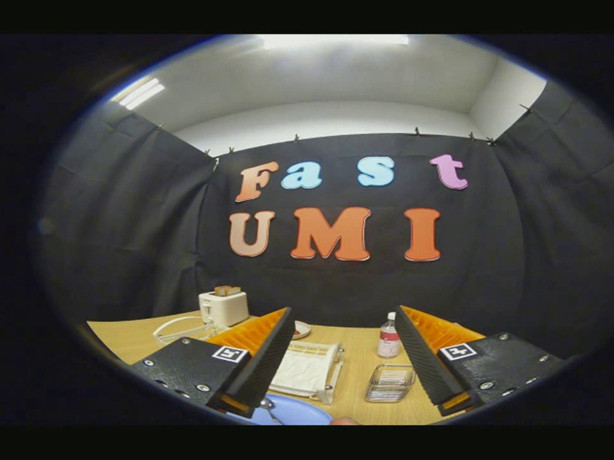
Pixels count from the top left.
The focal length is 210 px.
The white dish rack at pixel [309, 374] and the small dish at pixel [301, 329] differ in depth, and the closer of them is the white dish rack.
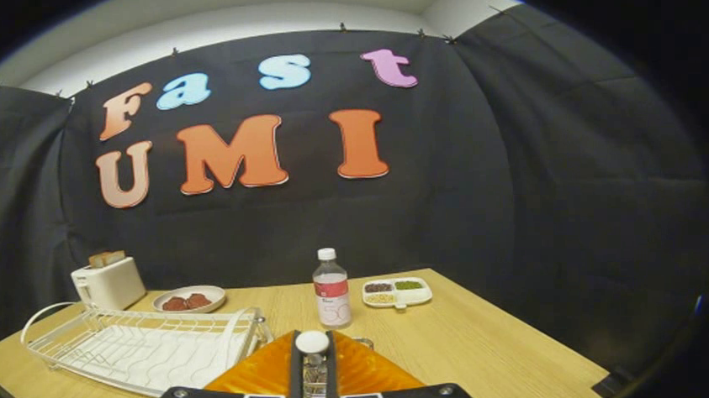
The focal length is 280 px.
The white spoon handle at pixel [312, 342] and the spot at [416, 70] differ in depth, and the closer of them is the white spoon handle at pixel [312, 342].
